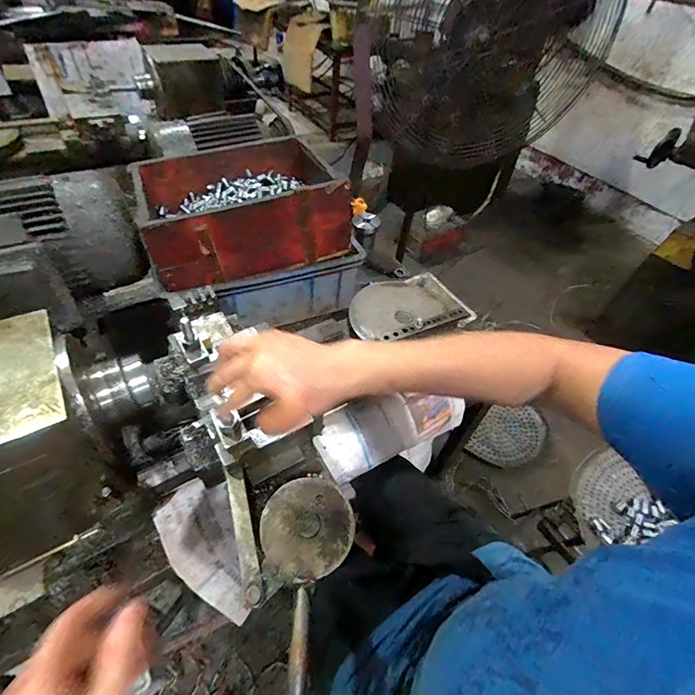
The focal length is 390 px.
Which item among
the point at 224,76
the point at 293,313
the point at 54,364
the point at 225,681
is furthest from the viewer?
the point at 224,76

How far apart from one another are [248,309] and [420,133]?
2040 millimetres

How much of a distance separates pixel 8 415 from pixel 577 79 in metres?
2.867

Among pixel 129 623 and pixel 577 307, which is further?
pixel 577 307

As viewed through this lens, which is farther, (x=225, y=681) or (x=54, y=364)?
(x=225, y=681)

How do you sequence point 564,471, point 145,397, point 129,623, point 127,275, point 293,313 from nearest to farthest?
point 129,623, point 145,397, point 127,275, point 293,313, point 564,471

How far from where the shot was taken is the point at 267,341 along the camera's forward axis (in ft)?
1.070

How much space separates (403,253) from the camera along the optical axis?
218.0cm

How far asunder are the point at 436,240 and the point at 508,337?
77.26 inches

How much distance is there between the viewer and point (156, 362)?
569 mm

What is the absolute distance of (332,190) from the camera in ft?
2.189

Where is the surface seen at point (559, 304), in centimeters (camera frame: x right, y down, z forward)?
(109.3, -22.2, 198.4)

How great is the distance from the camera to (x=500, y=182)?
8.237 feet

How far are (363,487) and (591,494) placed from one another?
422 millimetres

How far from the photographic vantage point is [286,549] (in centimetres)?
39.6

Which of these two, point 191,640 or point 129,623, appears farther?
point 191,640

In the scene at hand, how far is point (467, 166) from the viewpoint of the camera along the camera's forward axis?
7.862 feet

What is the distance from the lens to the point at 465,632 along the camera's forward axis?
0.333 meters

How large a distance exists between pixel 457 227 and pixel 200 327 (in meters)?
1.996

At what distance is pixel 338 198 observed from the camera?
2.243ft

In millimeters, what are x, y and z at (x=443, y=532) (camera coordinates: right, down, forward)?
(150, 290, 605)

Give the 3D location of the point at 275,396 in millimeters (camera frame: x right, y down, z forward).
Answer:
(-59, 41, 317)

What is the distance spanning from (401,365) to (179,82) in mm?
1133
